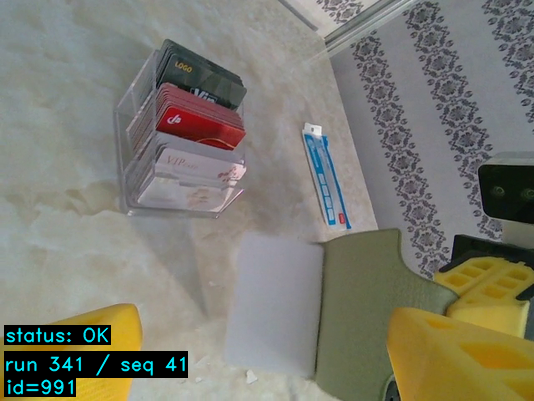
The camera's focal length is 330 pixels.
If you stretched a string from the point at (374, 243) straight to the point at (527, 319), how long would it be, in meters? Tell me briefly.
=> Close to 0.086 m.
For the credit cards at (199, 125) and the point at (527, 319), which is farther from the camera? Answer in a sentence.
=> The credit cards at (199, 125) are further.
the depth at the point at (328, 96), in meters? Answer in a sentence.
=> That's 0.705 m.
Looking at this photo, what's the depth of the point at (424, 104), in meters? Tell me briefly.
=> 0.722 m or so.
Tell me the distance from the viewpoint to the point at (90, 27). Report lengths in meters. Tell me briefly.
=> Maybe 0.289 m.
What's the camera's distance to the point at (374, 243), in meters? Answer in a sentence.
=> The camera is 0.213 m from the point at (374, 243).
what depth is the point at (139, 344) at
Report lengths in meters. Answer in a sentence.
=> It's about 0.096 m away.
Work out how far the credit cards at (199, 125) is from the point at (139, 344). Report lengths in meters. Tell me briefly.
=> Close to 0.203 m.
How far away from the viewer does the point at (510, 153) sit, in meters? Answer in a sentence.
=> The point at (510, 153) sits about 0.218 m away.
